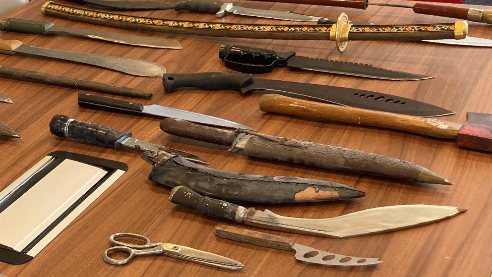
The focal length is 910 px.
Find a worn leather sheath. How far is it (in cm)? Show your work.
Position in the image: (242, 183)
Edge pixels: (151, 171), (363, 196)
Apparent size = √((363 − 151)² + (196 − 171)²) = 213 px
Physical size ≈ 31.7 cm
Depth = focal length × physical size ÷ apparent size = 910 × 31.7 ÷ 213 = 135.4 cm
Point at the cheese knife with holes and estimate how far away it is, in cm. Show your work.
Position in the image: (291, 246)
Edge pixels: (215, 229), (381, 261)
Apparent size = √((381 − 215)² + (261 − 229)²) = 169 px
Physical size ≈ 23.4 cm
Depth = focal length × physical size ÷ apparent size = 910 × 23.4 ÷ 169 = 126.0 cm
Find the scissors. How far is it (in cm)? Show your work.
Position in the image: (166, 252)
Edge pixels: (107, 248), (243, 265)
Apparent size = √((243 − 107)² + (265 − 248)²) = 137 px
Physical size ≈ 19.2 cm
Depth = focal length × physical size ÷ apparent size = 910 × 19.2 ÷ 137 = 127.5 cm
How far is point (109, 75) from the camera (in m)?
1.741
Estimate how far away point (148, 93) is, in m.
1.643
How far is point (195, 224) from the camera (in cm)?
133.9
